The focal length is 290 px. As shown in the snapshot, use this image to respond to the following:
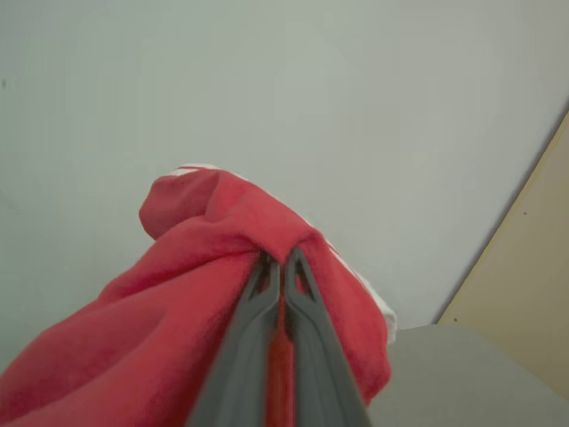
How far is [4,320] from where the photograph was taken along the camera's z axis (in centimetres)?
42.9

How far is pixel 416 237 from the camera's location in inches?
30.01

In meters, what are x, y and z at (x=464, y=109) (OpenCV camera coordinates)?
(0.389, -0.226, 0.632)

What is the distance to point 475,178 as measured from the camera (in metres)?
0.740

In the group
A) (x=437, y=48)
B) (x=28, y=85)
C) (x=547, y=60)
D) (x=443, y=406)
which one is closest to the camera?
(x=28, y=85)

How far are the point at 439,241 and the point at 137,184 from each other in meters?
0.752

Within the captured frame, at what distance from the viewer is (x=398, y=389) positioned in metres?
0.429

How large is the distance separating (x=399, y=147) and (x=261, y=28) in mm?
362

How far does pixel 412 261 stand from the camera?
0.798 m

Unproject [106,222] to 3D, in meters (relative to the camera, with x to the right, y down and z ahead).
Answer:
(-0.278, 0.014, 0.444)

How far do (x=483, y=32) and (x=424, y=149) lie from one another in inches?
9.81

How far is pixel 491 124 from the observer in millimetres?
671

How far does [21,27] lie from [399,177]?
666 millimetres

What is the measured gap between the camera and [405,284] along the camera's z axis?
82.4 centimetres

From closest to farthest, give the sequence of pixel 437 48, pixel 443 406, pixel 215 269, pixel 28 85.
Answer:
pixel 215 269 < pixel 28 85 < pixel 443 406 < pixel 437 48

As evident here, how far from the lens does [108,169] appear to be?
0.420 metres

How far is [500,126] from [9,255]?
991 millimetres

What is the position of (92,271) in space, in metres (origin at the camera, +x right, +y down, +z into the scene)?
(-0.316, 0.095, 0.462)

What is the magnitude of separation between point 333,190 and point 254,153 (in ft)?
0.621

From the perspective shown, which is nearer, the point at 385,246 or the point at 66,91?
the point at 66,91

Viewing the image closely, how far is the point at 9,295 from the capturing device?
1.379 ft

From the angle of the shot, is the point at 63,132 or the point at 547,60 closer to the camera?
the point at 63,132

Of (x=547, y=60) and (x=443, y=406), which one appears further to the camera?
(x=547, y=60)
